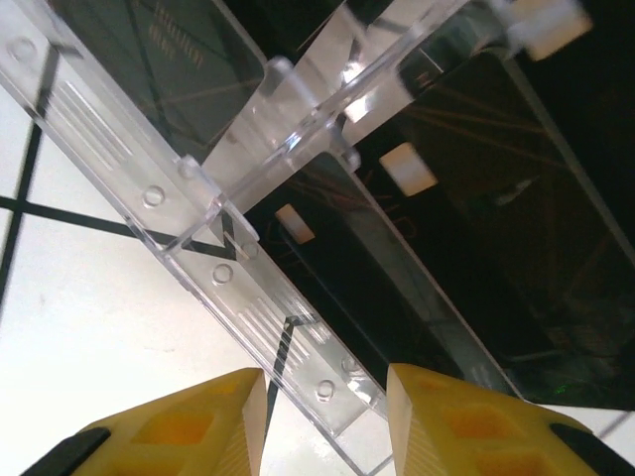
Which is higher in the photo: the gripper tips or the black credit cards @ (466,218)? the black credit cards @ (466,218)
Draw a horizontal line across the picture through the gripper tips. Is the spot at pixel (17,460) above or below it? below
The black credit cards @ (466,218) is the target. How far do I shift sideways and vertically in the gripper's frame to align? 30 mm to the right / 40 mm up
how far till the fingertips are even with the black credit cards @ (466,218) 8 mm
